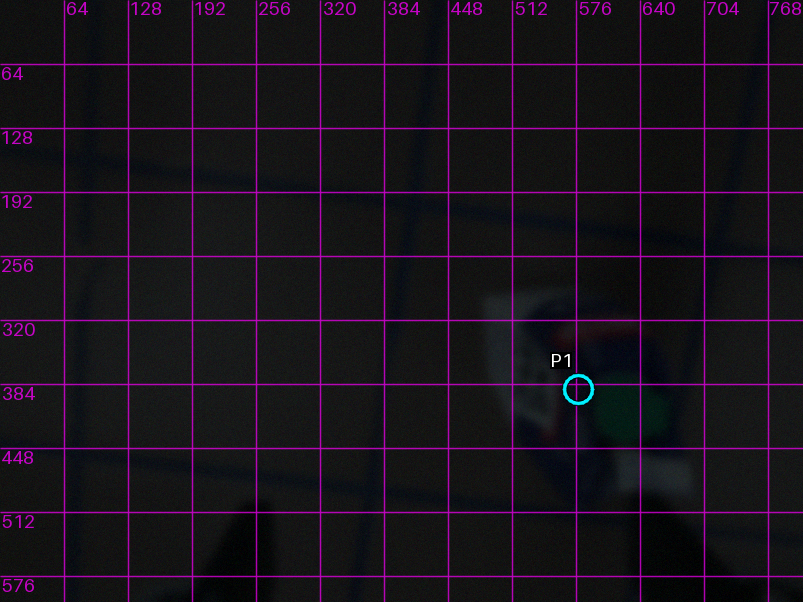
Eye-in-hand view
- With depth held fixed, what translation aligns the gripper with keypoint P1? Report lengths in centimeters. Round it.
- Right 7 centimeters; up 0 centimeters
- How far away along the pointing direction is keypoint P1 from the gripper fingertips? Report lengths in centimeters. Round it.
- 12 centimeters
